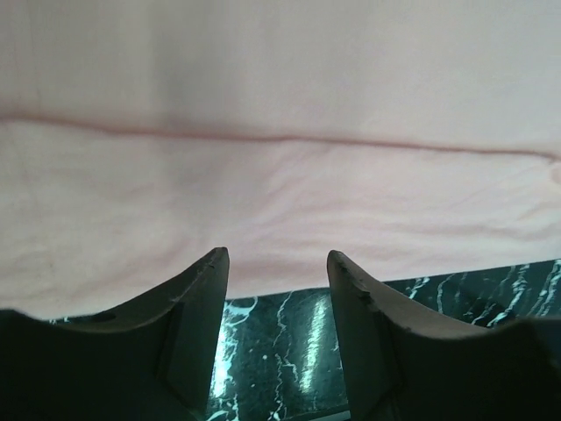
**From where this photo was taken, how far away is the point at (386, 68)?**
It's 0.195 m away.

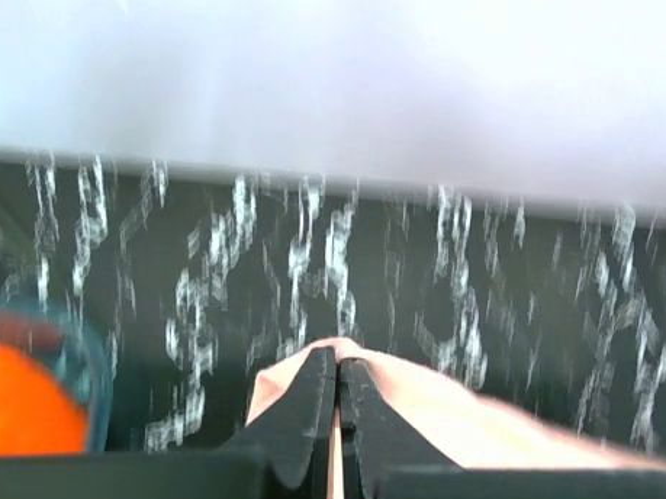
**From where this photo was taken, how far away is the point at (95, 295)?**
It's 0.569 m away.

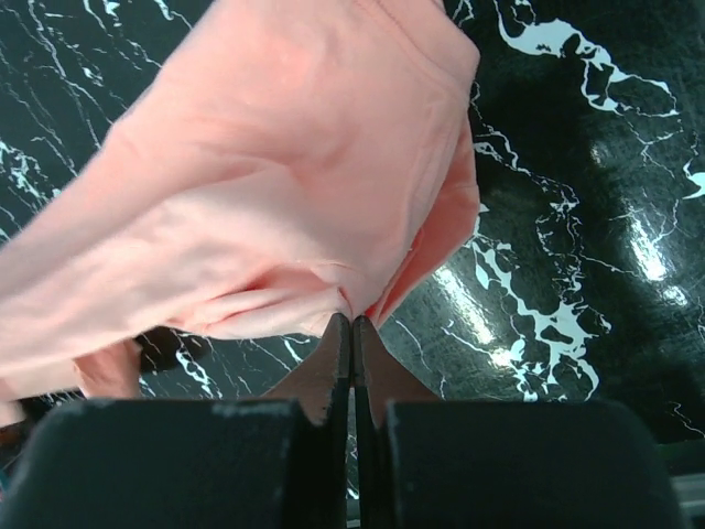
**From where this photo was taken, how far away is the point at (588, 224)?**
It's 0.223 m away.

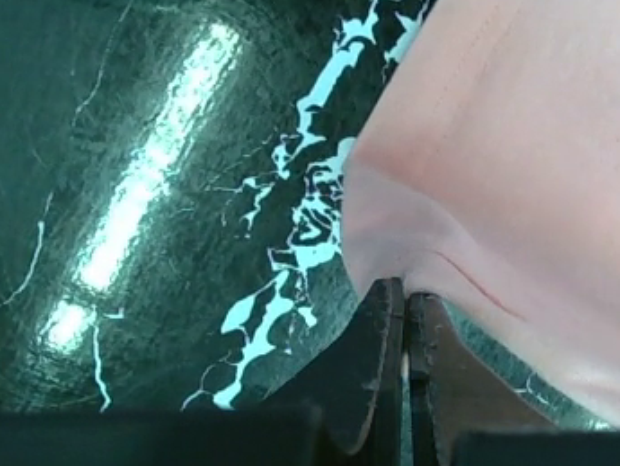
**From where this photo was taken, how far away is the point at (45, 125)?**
It's 0.230 m away.

